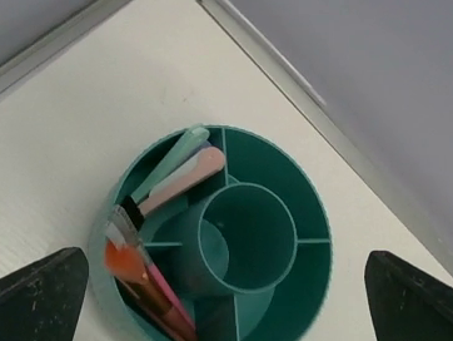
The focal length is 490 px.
To tow the metal edge strip located at (11,70) toward the nearer side edge of the picture, do you pull it left? yes
To bring the metal edge strip located at (11,70) within the gripper's grasp, should the gripper travel toward the camera image's left side? yes
